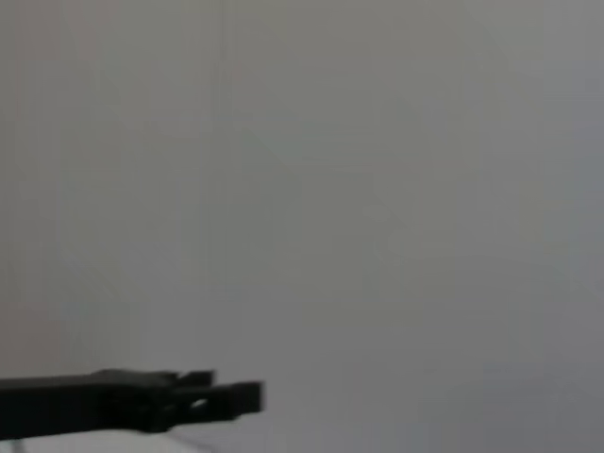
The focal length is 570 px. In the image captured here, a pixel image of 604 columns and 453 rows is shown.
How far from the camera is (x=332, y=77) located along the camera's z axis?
1.824 ft

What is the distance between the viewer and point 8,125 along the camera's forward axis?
100.9 centimetres

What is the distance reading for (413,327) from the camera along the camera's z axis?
1.648 ft

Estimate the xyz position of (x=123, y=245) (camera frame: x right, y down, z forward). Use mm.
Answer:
(-253, 26, 785)

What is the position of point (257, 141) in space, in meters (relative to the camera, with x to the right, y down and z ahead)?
(-0.055, -0.093, 0.618)

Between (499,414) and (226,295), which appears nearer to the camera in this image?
(499,414)

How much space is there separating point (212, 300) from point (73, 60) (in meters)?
0.45

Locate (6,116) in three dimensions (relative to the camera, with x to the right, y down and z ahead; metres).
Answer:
(-0.529, -0.194, 1.011)

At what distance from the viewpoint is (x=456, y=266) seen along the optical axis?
47.7 centimetres

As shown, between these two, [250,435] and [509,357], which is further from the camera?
[250,435]

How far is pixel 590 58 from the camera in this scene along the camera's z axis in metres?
0.41

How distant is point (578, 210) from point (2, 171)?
95.5cm

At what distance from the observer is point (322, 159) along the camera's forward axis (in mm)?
565

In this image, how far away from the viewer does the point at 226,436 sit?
0.66 m

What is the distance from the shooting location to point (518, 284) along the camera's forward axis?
44.4 centimetres

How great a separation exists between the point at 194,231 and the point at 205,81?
6.94 inches

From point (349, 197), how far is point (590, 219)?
0.21 meters

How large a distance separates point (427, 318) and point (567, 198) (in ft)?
0.49

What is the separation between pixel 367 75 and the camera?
532 millimetres

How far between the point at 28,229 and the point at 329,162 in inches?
25.27

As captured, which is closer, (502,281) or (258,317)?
(502,281)
